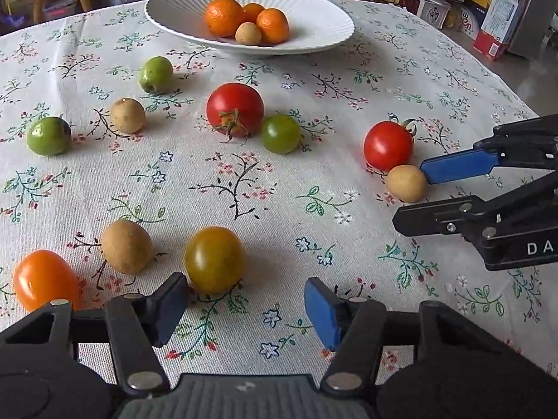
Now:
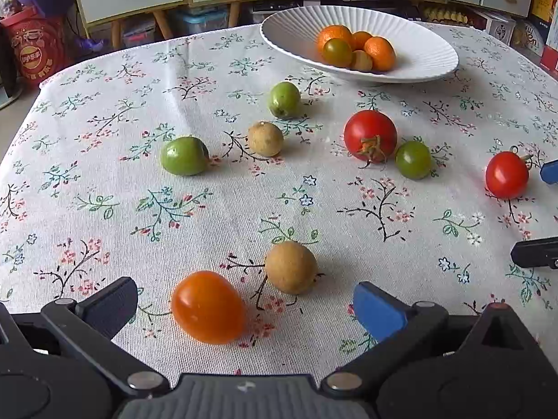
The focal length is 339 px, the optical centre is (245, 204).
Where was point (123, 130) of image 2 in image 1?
[6, 111]
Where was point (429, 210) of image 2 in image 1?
[293, 187]
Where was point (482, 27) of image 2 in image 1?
[413, 7]
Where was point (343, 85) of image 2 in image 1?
[226, 58]
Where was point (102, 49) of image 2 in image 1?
[22, 25]
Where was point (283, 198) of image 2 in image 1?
[136, 175]
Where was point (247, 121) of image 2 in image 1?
[118, 98]
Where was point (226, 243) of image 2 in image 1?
[76, 222]
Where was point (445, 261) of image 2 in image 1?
[304, 241]
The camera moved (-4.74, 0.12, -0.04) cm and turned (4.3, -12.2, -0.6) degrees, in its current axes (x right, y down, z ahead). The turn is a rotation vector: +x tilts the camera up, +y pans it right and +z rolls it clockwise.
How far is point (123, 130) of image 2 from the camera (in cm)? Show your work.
Same point in image 1: (6, 111)
Lens distortion: too large to triangulate
Estimated depth ≈ 28.0 cm
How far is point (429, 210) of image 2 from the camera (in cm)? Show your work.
Same point in image 1: (293, 187)
Lens distortion: too large to triangulate
Estimated depth ≈ 20.0 cm
